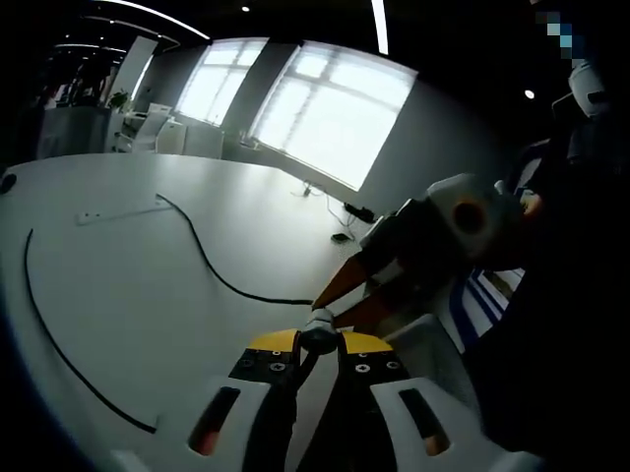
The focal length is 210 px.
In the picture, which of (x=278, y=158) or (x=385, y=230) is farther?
(x=278, y=158)

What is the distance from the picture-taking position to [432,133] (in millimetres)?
1834

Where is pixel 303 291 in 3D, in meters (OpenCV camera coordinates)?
(-0.034, 0.124, 0.472)

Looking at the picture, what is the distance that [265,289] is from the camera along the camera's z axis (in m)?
0.415

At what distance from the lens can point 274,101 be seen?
2.519 metres

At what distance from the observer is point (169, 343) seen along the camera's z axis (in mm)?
202

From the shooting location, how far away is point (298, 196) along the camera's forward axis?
135.2 cm

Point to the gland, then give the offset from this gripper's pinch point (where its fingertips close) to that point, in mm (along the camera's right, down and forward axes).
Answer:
(317, 337), offset (-4, -4, -11)

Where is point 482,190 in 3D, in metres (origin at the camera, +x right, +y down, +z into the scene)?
(0.129, -0.038, 0.123)

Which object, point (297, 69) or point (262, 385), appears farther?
point (297, 69)

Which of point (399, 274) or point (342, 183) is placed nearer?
point (399, 274)

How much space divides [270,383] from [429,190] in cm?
18.4

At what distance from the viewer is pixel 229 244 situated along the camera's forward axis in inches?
19.39

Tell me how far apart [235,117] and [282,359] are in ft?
11.669

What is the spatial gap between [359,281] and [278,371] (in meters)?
0.100

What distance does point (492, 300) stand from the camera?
1.209 metres

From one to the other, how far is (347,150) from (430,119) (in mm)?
1076

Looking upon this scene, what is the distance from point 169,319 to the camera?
0.235m
